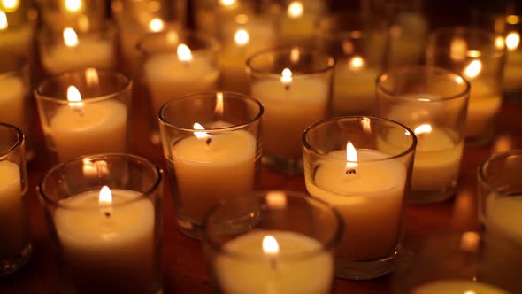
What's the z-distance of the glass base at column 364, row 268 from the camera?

About 53.2 centimeters from the camera.

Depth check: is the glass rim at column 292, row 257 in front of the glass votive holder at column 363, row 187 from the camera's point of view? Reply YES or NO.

YES

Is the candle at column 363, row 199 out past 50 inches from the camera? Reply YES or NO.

NO

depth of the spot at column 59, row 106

I'd say 61.1 centimeters.

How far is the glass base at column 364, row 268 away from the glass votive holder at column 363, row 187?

Looks like 4.1 centimeters.

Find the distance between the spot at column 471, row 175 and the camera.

About 62.3 centimeters from the camera.

